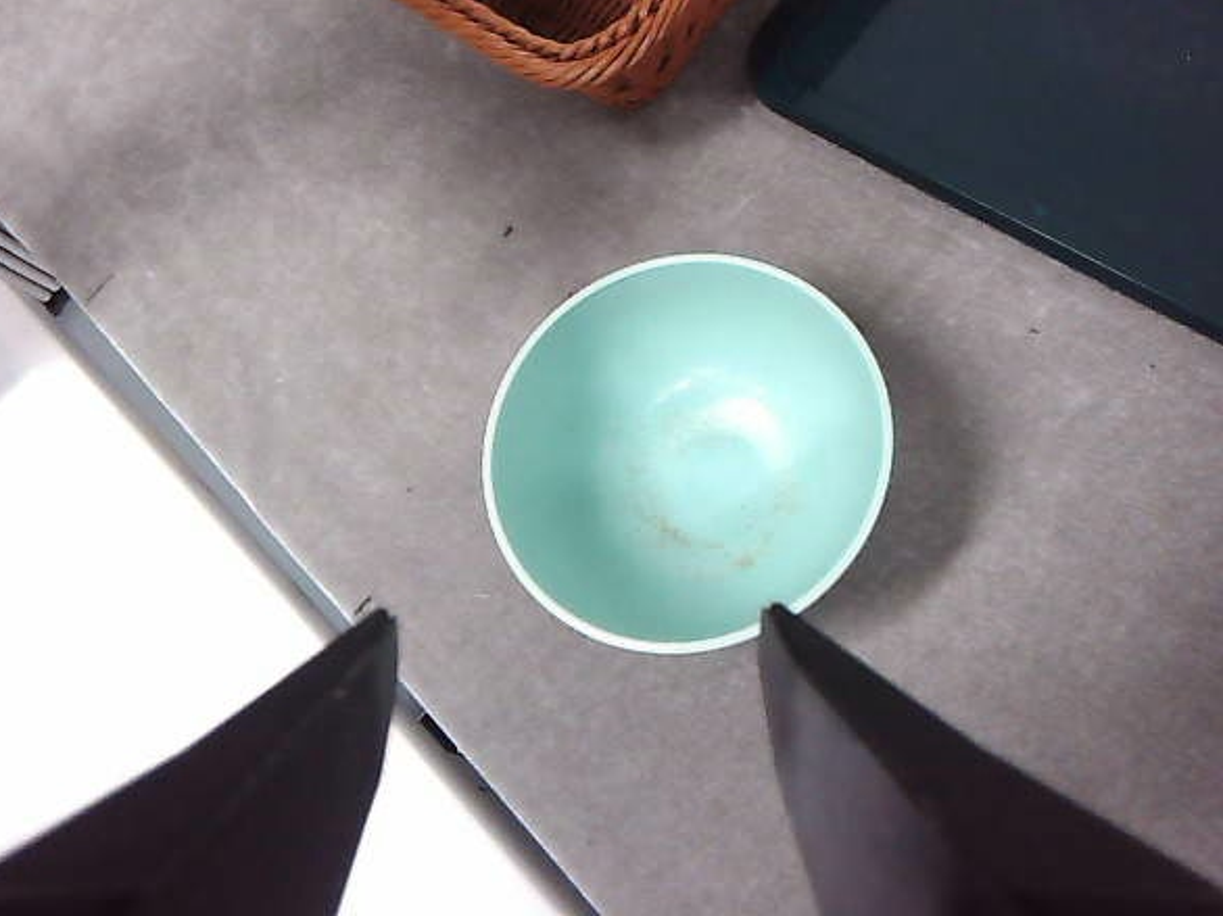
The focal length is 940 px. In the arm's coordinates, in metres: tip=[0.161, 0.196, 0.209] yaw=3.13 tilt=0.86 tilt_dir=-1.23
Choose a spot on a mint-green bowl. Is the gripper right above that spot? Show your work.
Mint-green bowl: pixel (689, 437)
Spot straight below the gripper: (807, 751)
Gap right in the picture ≈ -0.028 m
Gap up in the picture ≈ 0.103 m
Picture right, in the arm's axes = (cos(yaw), sin(yaw)) = (cos(3.13), sin(3.13)) = (-1.000, 0.012)
Picture up, in the arm's axes = (-sin(yaw), cos(yaw)) = (-0.012, -1.000)
Move = gap right × picture right + gap up × picture up = -0.028 × (-1.000, 0.012) + 0.103 × (-0.012, -1.000) = (0.027, -0.103) m
Goal = tip + move = (0.161, 0.196) + (0.027, -0.103) = (0.188, 0.093) m
Length of the move = √(0.027² + (-0.103)²) = 0.106 m
Lined up (within 0.02 m)? 0.106 ≥ 0.02, so no
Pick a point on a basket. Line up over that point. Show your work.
Basket: pixel (610, 40)
Spot straight below the gripper: (807, 751)
Gap right in the picture ≈ -0.033 m
Gap up in the picture ≈ 0.221 m
Picture right, in the arm's axes = (cos(yaw), sin(yaw)) = (cos(3.13), sin(3.13)) = (-1.000, 0.012)
Picture up, in the arm's axes = (-sin(yaw), cos(yaw)) = (-0.012, -1.000)
Move = gap right × picture right + gap up × picture up = -0.033 × (-1.000, 0.012) + 0.221 × (-0.012, -1.000) = (0.030, -0.221) m
Goal = tip + move = (0.161, 0.196) + (0.030, -0.221) = (0.191, -0.025) m
Length of the move = √(0.030² + (-0.221)²) = 0.223 m
Lined up already (within 0.02 m)? 0.223 ≥ 0.02, so no
